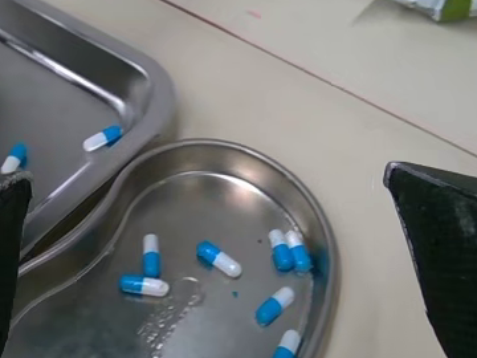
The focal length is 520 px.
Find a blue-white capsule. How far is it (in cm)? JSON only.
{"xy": [272, 308], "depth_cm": 22.3}
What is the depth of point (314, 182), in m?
0.273
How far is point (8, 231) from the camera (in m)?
0.087
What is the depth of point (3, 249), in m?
0.085
